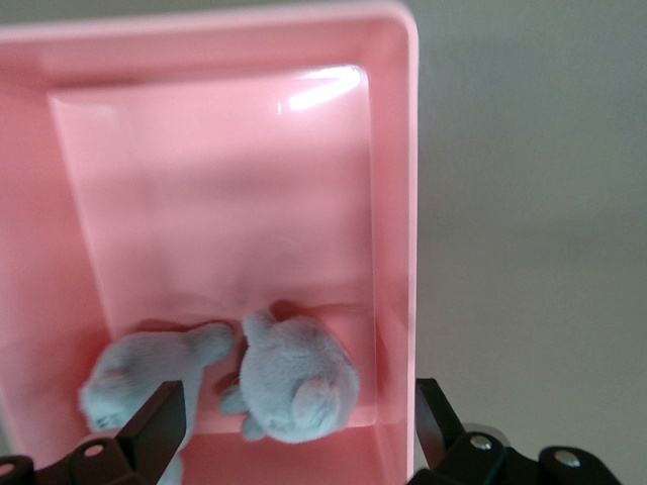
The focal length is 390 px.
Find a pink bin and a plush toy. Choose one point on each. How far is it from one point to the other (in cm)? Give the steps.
Pink bin: pixel (205, 166), depth ≈ 28.1 cm
Plush toy: pixel (297, 388), depth ≈ 26.4 cm
Gap in the image plane ≈ 16.8 cm
Depth gap = 28.1 - 26.4 = 1.7 cm
Straight-line distance = √(gap in the image plane² + depth gap²) = √(16.8² + 1.7²) = 16.9 cm
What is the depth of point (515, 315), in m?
0.316
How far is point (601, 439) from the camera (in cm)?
35.6
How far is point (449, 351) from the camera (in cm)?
32.7
